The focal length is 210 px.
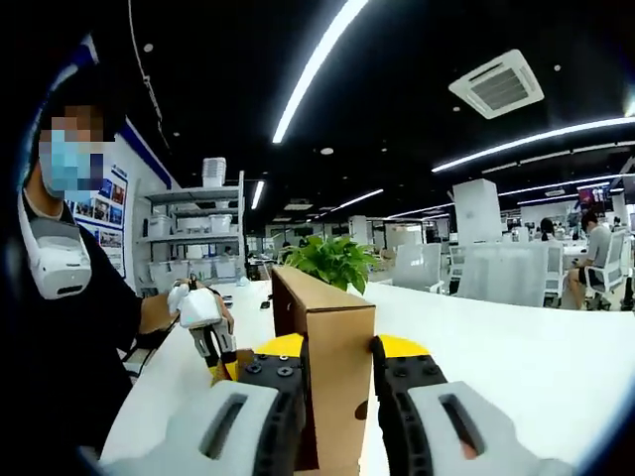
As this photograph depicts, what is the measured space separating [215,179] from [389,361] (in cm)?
285.8

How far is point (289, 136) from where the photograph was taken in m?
2.827

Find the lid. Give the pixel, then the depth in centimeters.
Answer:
(323, 367), 10.0 centimeters

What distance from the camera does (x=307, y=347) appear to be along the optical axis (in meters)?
0.098

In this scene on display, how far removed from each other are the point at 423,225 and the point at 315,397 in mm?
5918

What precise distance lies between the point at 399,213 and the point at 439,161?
1.990 meters

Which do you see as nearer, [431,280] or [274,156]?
[431,280]

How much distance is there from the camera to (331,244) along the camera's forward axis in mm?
805

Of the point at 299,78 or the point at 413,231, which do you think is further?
the point at 413,231

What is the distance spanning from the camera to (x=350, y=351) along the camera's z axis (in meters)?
0.104

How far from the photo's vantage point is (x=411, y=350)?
8.4 centimetres

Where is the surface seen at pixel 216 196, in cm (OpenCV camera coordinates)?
(-161.9, -63.1, 253.7)

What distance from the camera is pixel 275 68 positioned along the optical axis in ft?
4.724

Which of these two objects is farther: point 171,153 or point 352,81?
point 171,153

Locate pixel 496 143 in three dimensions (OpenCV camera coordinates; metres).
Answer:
(2.901, -1.759, 2.547)

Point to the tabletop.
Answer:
(516,367)

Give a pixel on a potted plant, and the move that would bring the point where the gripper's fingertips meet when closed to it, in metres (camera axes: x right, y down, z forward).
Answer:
(332,260), offset (-0.012, 0.012, 0.643)

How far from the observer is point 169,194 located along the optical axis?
6.894 feet

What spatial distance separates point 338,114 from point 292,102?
30.79 inches

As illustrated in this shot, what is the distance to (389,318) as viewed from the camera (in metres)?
0.726
